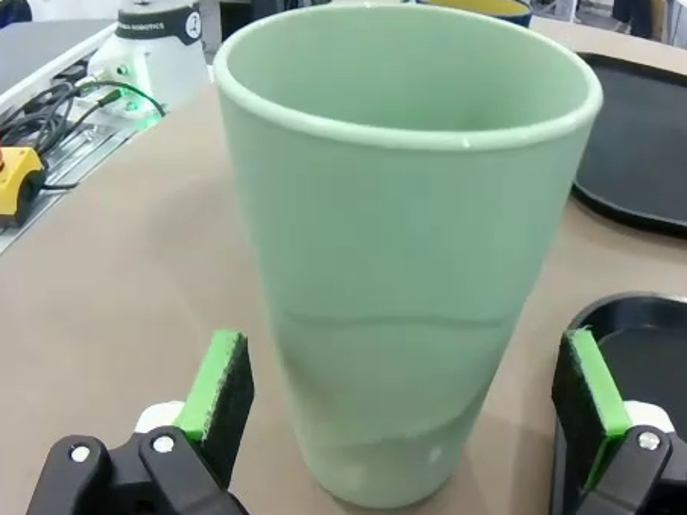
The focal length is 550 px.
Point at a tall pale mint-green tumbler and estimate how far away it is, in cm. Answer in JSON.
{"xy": [408, 139], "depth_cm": 8.6}
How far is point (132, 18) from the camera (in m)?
0.641
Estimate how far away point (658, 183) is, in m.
0.397
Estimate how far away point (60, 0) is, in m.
2.636
